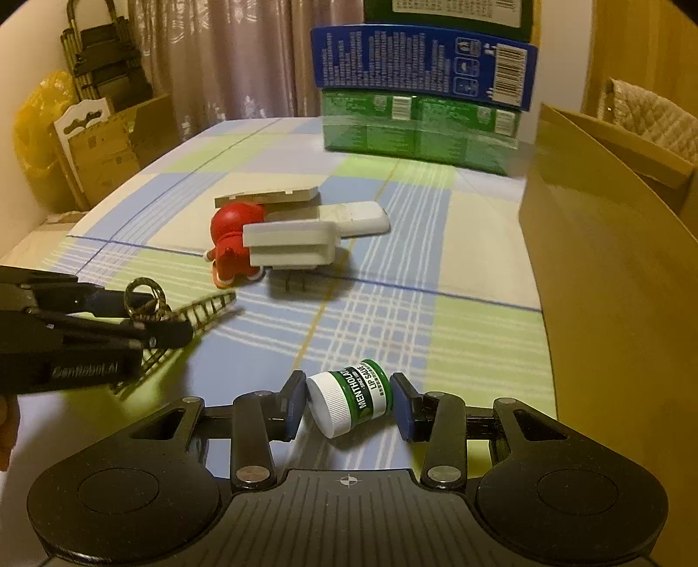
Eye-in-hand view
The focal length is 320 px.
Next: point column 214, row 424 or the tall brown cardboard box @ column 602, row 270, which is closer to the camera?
Point column 214, row 424.
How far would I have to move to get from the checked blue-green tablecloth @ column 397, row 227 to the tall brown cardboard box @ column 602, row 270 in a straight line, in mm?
About 192 millimetres.
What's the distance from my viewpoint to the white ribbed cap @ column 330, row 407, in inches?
About 4.8 inches.
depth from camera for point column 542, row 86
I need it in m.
About 0.596 metres.
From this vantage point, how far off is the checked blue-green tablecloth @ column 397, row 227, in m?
About 0.291 metres.
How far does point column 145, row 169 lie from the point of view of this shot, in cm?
About 45.8 centimetres.
